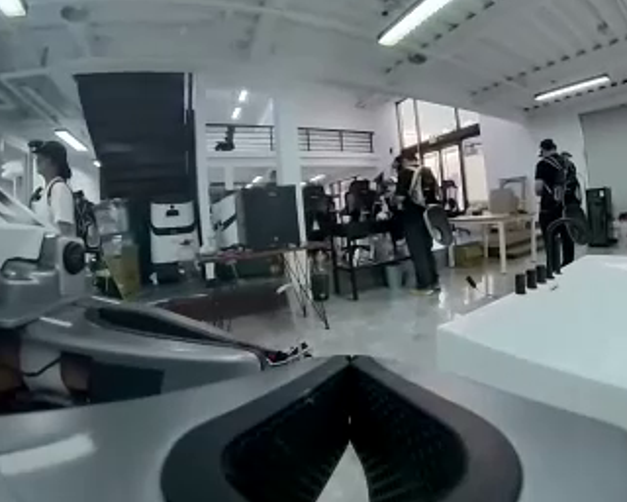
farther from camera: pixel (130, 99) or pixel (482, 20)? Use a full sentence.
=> Between pixel (482, 20) and pixel (130, 99), the one that lies farther from the camera is pixel (130, 99).
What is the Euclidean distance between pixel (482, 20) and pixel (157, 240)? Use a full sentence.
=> The Euclidean distance from pixel (482, 20) to pixel (157, 240) measures 13.8 ft.
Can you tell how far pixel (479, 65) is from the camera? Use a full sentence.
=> The distance from the camera to pixel (479, 65) is 10.1 ft.
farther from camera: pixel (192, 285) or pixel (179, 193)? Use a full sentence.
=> Given pixel (192, 285) and pixel (179, 193), the farther one from the lens is pixel (179, 193).
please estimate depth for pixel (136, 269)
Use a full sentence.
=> Pixel (136, 269) sits 10.8 ft from the camera.
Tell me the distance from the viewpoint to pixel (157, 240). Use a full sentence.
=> The picture puts pixel (157, 240) at a depth of 11.3 ft.
